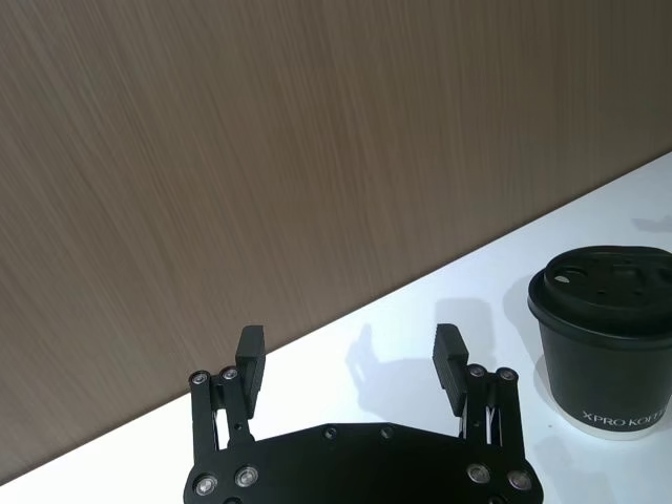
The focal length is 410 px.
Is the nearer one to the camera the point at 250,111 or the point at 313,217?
the point at 250,111

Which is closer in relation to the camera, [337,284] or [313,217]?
[313,217]

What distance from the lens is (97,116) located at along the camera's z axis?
12.06 inches

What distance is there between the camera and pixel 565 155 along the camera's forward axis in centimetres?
54.0

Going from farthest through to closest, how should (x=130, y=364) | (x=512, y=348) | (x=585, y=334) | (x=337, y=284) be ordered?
(x=337, y=284) → (x=130, y=364) → (x=512, y=348) → (x=585, y=334)

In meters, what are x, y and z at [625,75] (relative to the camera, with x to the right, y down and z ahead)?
(0.381, -0.235, 0.537)

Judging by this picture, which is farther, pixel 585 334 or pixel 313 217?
pixel 313 217

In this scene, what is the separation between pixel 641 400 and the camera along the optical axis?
0.236 m

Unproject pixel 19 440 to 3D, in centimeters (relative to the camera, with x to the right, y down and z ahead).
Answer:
(-27.4, 16.2, 35.5)

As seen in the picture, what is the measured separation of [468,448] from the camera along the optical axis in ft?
0.385

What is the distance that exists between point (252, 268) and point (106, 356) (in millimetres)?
150

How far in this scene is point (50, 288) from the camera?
32.9cm

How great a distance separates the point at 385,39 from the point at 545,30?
0.690 ft

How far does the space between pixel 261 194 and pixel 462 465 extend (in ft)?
1.010

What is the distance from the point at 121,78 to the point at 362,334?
1.007ft

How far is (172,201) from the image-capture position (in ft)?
1.143

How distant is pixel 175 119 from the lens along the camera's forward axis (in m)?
0.330

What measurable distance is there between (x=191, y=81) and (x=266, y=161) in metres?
0.088

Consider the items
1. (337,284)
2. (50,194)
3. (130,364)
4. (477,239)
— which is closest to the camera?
(50,194)

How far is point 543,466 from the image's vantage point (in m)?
0.257

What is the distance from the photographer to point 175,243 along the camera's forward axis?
360mm

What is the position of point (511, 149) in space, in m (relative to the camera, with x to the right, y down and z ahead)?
(0.213, -0.126, 0.496)

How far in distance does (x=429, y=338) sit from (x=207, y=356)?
0.714 ft
